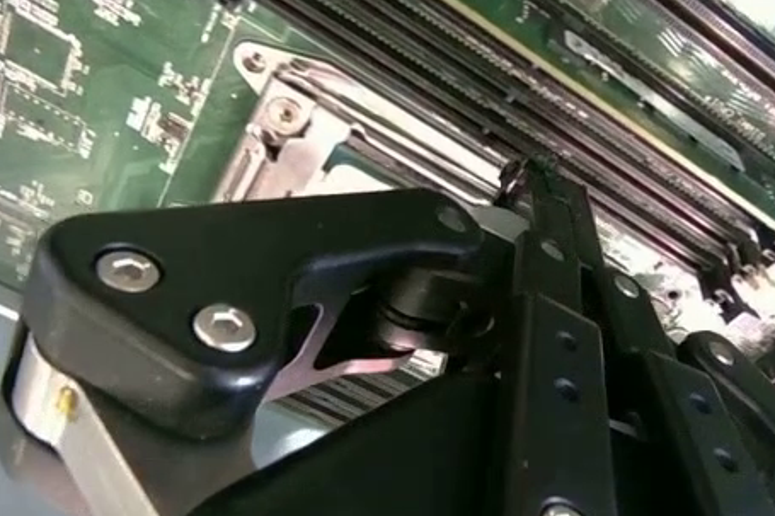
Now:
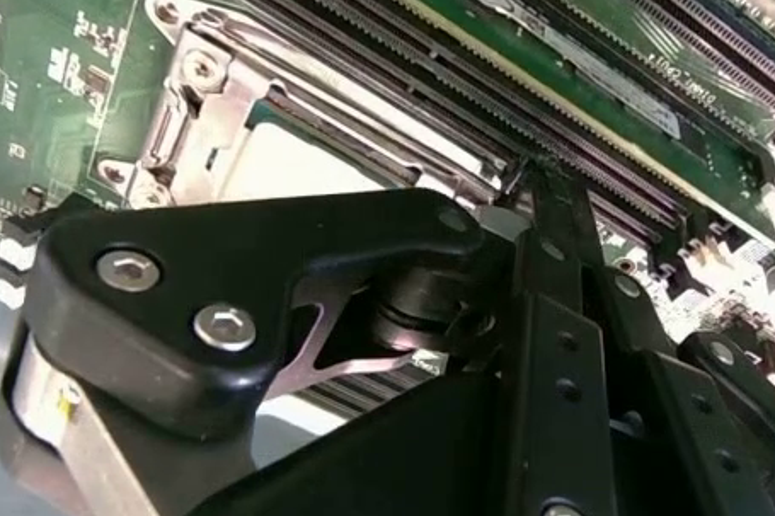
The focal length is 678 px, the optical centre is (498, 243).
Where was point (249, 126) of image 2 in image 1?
[326, 169]
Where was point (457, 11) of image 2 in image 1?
[554, 57]
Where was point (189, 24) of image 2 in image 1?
[276, 73]
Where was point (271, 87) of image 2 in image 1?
[351, 131]
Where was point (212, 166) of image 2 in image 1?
hidden
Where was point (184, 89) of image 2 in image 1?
[264, 134]
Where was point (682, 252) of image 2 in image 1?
[735, 278]
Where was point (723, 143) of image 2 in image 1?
[774, 176]
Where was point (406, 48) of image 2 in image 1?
[483, 93]
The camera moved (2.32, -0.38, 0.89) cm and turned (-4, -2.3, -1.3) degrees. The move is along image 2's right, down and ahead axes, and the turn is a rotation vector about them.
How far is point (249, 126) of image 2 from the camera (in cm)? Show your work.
In image 1: (326, 169)
Lens distortion: small
Corrected for the turn = (326, 169) rotated by (4, 2.3, 1.3) degrees = (355, 118)
Disparity in x = 355 - 249 = 106 px
Pixels from centre = 355 - 498 = -143 px
Depth = (focal length * move right - pixels from centre * move ahead) / disparity = (678 * 2.32 - (-143) * 0.89) / 106 = (1572.96 - (-127.27)) / 106 = 1700.23 / 106 = 16.0 cm
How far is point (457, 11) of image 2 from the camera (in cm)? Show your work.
In image 1: (554, 57)
Lens distortion: small
Corrected for the turn = (554, 57) rotated by (4, 2.3, 1.3) degrees = (588, 6)
Disparity in x = 588 - 457 = 131 px
Pixels from centre = 588 - 498 = 90 px
Depth = (focal length * move right - pixels from centre * move ahead) / disparity = (678 * 2.32 - 90 * 0.89) / 131 = (1572.96 - 80.1) / 131 = 1492.86 / 131 = 11.4 cm
